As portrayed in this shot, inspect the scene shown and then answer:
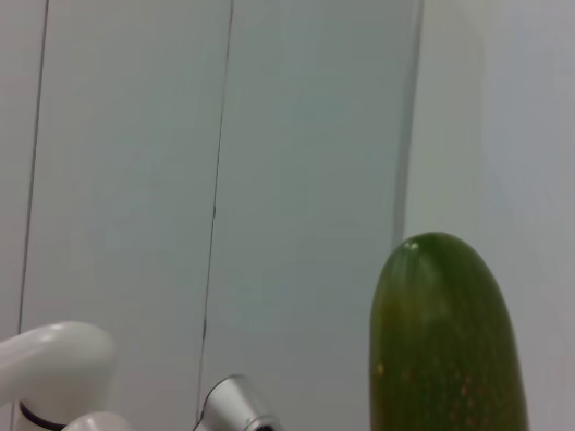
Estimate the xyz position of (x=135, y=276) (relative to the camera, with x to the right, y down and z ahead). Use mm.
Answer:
(-320, 130, 1397)

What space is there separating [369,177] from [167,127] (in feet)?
1.443

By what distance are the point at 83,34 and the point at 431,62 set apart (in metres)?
0.733

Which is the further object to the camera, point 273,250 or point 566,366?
point 273,250

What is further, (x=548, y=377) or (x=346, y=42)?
(x=346, y=42)

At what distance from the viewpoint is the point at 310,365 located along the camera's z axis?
137.9 centimetres

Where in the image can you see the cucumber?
[449, 355]

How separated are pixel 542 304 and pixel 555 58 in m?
0.257

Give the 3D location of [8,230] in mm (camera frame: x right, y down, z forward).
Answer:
(-588, 31, 1402)

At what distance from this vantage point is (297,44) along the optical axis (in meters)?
1.374

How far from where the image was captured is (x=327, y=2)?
4.483ft

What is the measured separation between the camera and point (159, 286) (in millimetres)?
1395

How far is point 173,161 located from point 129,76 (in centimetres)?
20.2

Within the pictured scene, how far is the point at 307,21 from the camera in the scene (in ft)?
4.497

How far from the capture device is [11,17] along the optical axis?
139.1 centimetres

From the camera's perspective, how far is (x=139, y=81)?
139.1cm

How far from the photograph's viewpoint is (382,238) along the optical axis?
1370mm
